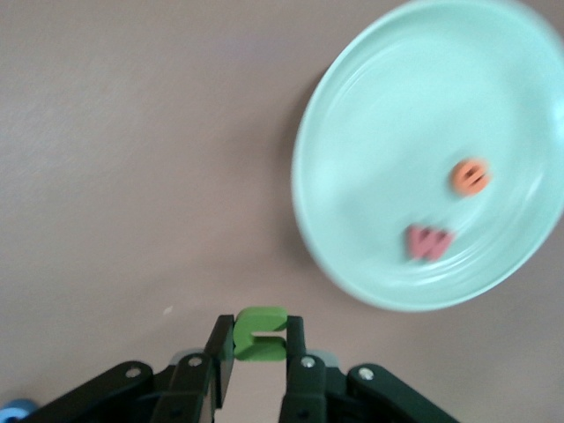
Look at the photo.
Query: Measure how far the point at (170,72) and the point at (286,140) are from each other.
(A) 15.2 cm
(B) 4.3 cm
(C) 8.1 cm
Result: C
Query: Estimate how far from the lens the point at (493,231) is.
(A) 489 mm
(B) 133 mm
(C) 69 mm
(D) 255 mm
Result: D
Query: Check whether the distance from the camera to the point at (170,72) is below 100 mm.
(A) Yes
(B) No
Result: B
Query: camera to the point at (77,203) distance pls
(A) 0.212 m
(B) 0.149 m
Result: A
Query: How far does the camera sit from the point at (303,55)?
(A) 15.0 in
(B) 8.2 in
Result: B
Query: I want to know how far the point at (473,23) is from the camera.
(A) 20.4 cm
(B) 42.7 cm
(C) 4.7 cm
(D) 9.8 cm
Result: A
